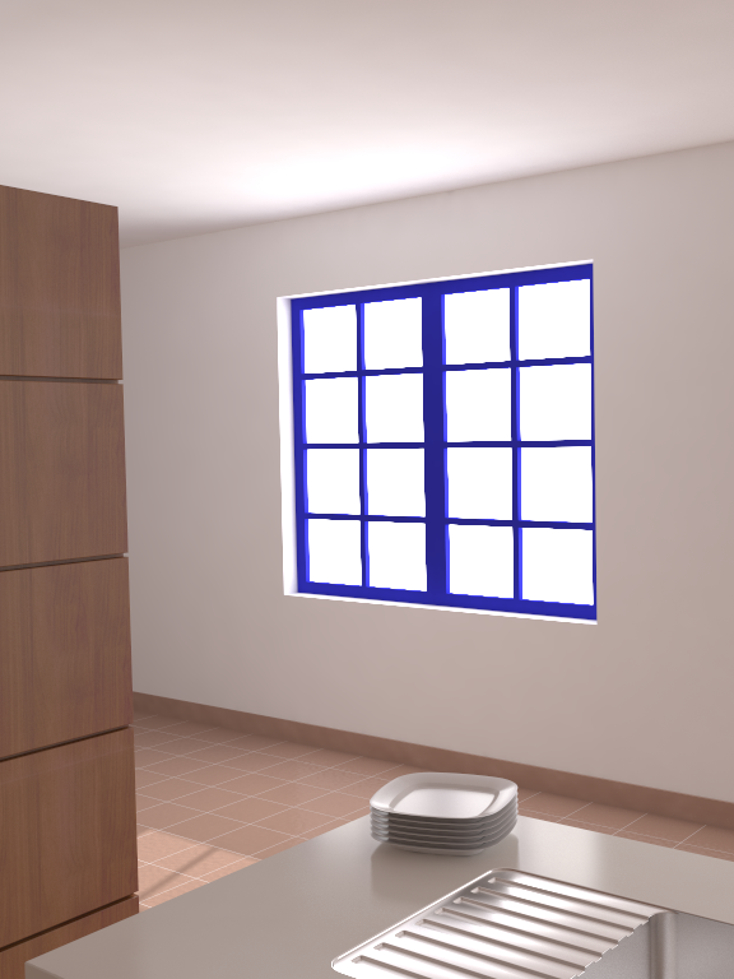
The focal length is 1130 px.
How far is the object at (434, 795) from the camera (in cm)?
187.1
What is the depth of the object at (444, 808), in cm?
187.2
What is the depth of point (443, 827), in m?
1.863
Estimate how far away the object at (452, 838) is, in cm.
187.4
